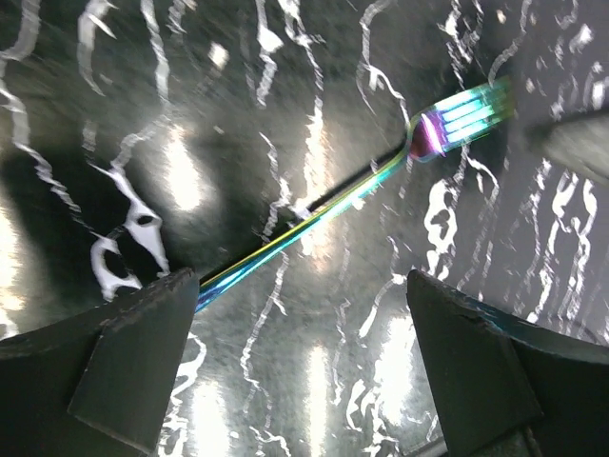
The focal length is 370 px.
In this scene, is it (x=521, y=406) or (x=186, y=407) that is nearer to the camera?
(x=521, y=406)

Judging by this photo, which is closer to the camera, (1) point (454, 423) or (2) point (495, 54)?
(1) point (454, 423)

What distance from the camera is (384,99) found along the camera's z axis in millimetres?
173

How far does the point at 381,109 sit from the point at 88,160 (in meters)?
0.124

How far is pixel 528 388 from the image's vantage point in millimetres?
72

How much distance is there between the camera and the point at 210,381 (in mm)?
172

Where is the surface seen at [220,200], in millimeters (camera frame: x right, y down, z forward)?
(-34, -13, 149)

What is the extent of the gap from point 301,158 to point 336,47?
4.8 centimetres

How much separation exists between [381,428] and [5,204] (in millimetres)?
241

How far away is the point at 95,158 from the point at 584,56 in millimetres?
290

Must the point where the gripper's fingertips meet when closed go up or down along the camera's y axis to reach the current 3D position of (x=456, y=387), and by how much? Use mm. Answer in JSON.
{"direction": "down", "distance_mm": 24}

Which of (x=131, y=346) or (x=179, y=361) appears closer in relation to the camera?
(x=131, y=346)

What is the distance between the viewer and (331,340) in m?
0.201

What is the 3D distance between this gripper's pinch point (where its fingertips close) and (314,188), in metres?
0.044

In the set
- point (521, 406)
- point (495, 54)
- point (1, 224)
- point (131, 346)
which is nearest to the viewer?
point (521, 406)

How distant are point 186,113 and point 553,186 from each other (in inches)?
10.10

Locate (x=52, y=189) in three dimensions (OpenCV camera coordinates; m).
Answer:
(-0.083, -0.014, 0.121)

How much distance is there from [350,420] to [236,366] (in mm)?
97

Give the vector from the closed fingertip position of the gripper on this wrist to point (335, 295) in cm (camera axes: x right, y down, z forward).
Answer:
(1.7, 1.4, 4.4)

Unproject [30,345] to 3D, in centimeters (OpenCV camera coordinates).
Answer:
(-5.3, 2.2, 7.1)

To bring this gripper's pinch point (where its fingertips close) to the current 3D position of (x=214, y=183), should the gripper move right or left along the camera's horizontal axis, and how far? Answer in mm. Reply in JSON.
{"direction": "left", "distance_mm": 34}

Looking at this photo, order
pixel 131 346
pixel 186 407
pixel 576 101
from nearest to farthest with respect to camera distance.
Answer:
pixel 131 346, pixel 186 407, pixel 576 101

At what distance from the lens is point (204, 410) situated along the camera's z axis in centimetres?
17.5

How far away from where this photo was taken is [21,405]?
0.189 feet

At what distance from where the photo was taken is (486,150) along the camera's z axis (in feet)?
0.716

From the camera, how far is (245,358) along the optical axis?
0.177 meters

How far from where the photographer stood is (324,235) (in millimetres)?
179
